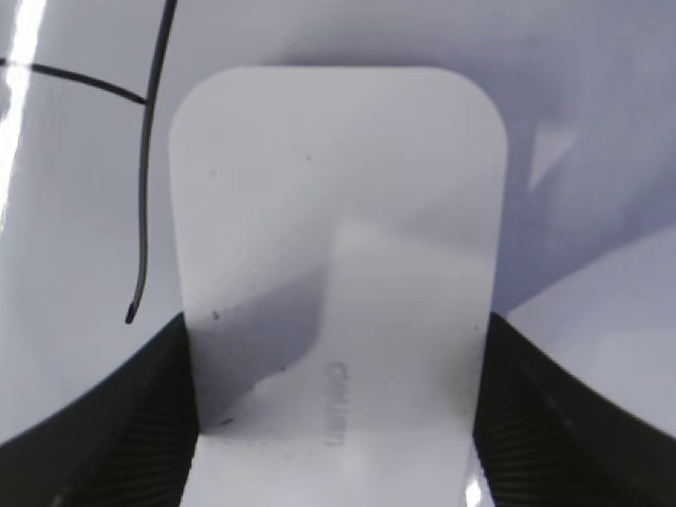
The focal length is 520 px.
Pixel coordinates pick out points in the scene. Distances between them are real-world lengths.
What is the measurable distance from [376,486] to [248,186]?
74 mm

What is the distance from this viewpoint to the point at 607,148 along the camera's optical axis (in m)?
0.119

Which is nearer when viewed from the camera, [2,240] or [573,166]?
[573,166]

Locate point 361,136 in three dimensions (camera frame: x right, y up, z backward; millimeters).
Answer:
(4, 18, -94)

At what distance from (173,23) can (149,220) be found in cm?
4.9

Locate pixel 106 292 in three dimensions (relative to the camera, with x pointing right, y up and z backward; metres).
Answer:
(-0.066, -0.016, -0.148)

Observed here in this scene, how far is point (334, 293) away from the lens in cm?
10.1

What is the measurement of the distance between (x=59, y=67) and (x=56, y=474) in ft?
0.316

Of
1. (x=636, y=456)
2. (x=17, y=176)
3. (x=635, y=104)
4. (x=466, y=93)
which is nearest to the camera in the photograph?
(x=636, y=456)

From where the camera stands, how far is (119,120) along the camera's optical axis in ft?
0.415

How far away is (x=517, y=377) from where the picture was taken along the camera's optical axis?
0.290 feet

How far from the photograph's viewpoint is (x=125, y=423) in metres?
0.076

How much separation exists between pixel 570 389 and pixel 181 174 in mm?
76

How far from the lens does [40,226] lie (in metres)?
0.142

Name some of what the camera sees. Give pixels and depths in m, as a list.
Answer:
- eraser (338, 244): 0.099 m

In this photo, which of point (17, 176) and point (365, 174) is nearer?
point (365, 174)

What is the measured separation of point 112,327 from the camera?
0.153 metres

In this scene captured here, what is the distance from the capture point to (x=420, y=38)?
0.372 feet
